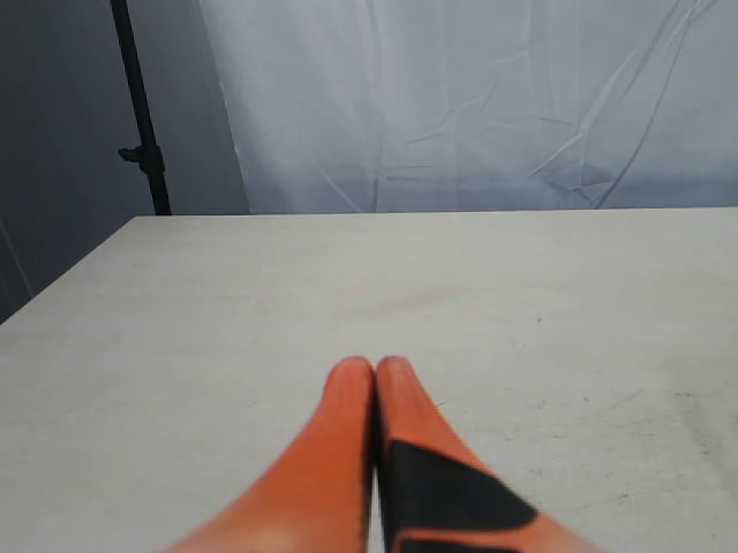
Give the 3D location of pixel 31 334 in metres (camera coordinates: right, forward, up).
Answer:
(-0.306, 0.523, -0.076)

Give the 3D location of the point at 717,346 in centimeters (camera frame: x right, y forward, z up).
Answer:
(26.7, 43.8, -7.3)

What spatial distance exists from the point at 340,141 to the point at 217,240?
0.688 feet

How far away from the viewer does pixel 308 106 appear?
0.735 m

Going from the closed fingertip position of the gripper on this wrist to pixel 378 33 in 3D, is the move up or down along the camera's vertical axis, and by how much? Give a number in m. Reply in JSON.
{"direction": "up", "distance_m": 0.291}

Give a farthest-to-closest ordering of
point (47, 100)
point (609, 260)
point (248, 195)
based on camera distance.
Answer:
point (47, 100) > point (248, 195) > point (609, 260)

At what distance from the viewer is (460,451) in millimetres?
81

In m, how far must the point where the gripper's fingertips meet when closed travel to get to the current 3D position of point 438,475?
0.046

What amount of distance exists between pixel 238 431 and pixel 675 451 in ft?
0.923

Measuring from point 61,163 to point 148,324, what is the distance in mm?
797

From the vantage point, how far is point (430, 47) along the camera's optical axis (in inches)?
26.80

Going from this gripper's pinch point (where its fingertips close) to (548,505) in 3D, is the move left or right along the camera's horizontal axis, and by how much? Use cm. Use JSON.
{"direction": "right", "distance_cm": 10.1}

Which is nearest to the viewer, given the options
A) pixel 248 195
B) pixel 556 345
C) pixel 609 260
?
pixel 556 345

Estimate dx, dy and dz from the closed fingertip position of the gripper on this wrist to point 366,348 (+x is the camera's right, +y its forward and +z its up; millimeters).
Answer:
(-3, 346, -48)

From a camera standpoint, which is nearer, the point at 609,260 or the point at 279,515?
the point at 279,515

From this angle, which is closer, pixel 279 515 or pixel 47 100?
pixel 279 515

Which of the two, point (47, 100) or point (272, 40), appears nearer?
point (272, 40)

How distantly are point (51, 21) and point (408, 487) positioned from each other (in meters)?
1.180

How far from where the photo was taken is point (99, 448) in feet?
1.280

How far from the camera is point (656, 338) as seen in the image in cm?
45.2

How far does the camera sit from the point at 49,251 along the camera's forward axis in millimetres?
1274

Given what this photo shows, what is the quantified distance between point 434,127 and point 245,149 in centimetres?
25.8

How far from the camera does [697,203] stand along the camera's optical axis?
28.86 inches

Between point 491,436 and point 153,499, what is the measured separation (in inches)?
8.45

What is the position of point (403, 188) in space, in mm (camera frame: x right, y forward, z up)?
(49, 775, 86)

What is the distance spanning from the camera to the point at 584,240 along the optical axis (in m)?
0.613

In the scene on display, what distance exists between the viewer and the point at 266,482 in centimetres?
7.3
